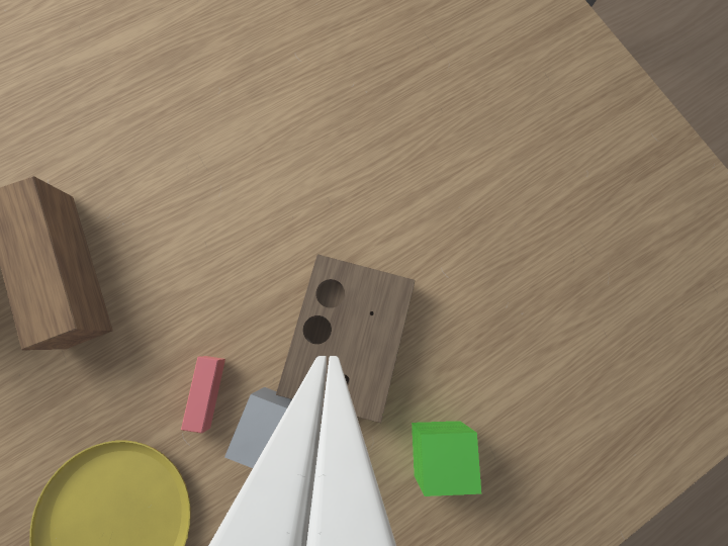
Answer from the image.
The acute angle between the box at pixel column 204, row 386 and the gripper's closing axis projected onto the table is 82°.
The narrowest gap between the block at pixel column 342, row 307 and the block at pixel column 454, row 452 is 3 cm.
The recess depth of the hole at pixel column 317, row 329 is 2 cm.
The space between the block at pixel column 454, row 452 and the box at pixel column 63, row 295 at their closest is 30 cm.
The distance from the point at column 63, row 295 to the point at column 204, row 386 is 14 cm.
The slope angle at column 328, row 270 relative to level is 0°.
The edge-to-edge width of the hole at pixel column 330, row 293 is 3 cm.
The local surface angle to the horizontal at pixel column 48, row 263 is 0°.
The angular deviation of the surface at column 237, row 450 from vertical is 90°.
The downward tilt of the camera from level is 79°.
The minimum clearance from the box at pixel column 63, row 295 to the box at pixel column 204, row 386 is 9 cm.
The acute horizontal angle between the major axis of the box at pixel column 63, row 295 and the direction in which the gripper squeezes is 67°.
